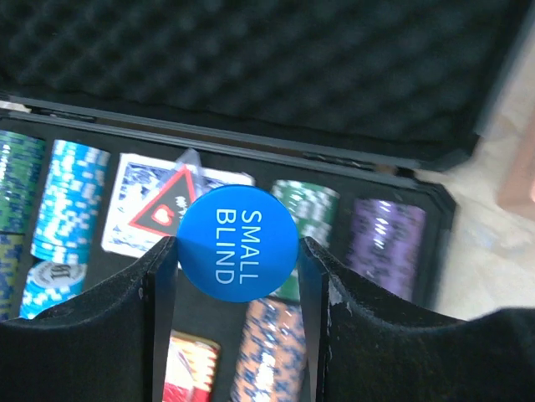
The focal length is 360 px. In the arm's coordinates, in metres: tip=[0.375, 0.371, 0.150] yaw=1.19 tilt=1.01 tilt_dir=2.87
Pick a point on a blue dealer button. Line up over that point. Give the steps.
Blue dealer button: pixel (236, 234)
Where the gripper would land: (238, 244)
Gap right in the image ≈ 0.001 m
Gap up in the image ≈ 0.004 m
Image right, in the arm's axes = (cos(yaw), sin(yaw)) = (cos(1.19), sin(1.19)) = (0.372, 0.928)
Image up, in the arm's axes = (-sin(yaw), cos(yaw)) = (-0.928, 0.372)
Move = gap right * image right + gap up * image up = 0.001 * (0.372, 0.928) + 0.004 * (-0.928, 0.372) = (-0.003, 0.002) m
Target = tip + move = (0.375, 0.371) + (-0.003, 0.002) = (0.372, 0.373) m
Distance to move = sqrt((-0.003)^2 + 0.002^2) = 0.004 m
Lined up before the move (within 0.02 m)? 0.004 < 0.02, so yes
